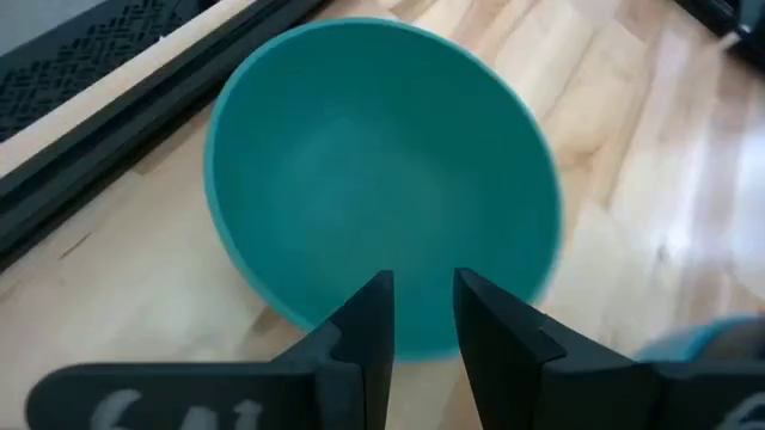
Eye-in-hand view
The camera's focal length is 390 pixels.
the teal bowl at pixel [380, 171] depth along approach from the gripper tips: 4.7 in
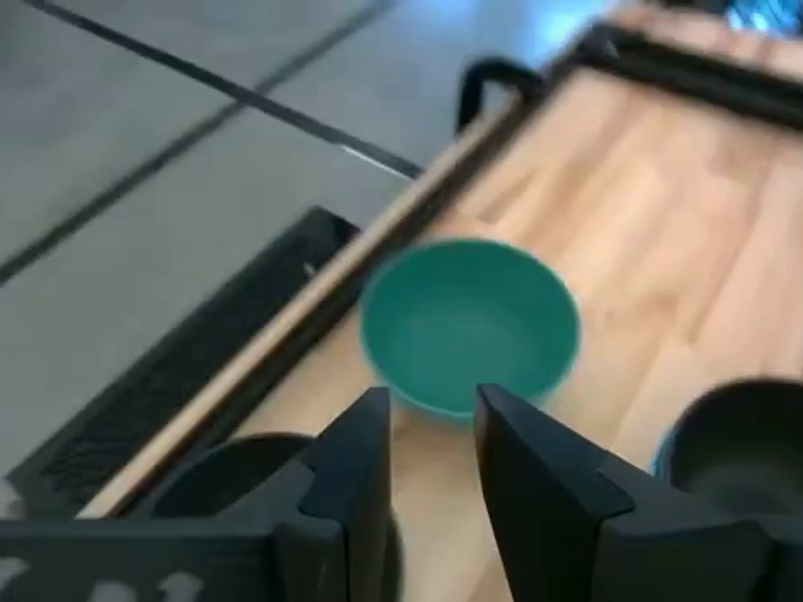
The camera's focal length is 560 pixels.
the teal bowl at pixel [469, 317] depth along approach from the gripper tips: 12.4 in
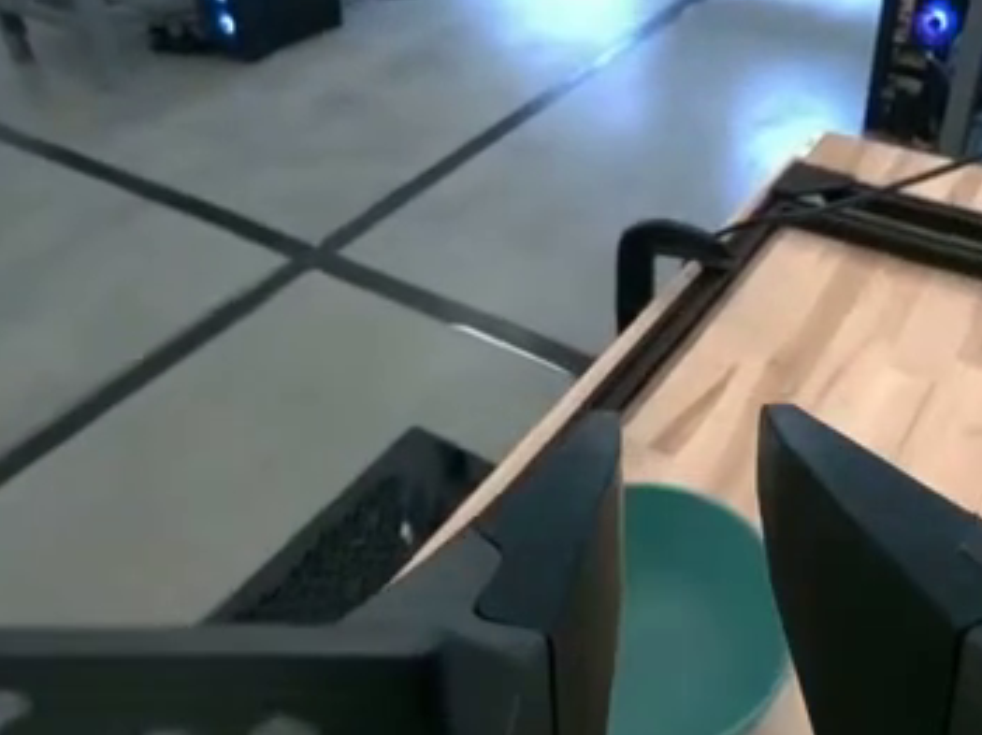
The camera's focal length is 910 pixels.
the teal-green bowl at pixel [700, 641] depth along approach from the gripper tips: 11.0 in
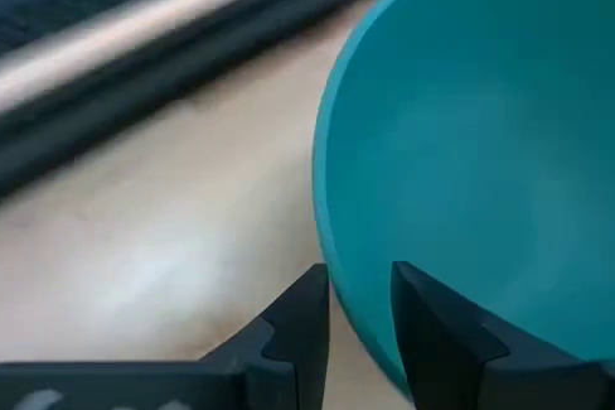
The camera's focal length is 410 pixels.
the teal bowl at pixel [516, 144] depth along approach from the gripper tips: 2.6 in
